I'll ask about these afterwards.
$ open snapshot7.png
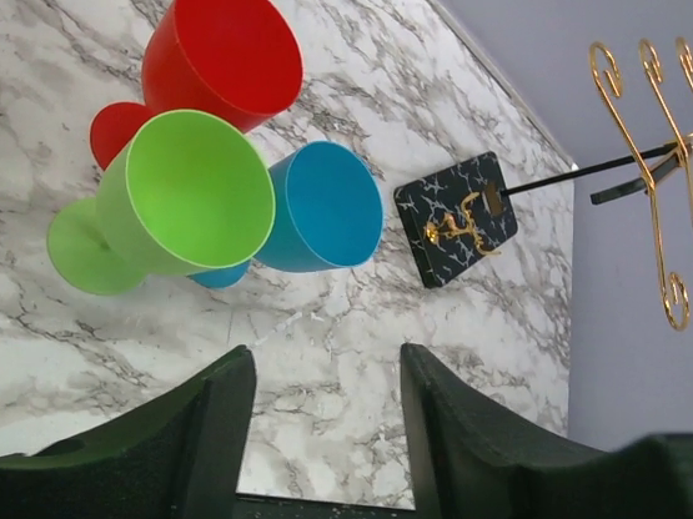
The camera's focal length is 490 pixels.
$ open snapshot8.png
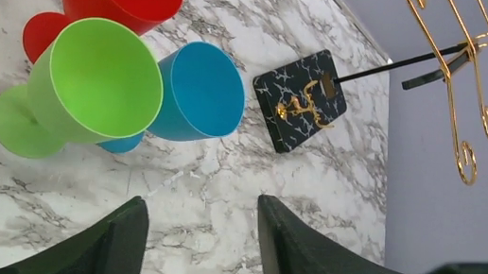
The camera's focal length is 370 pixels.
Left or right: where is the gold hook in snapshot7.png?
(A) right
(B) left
(A) right

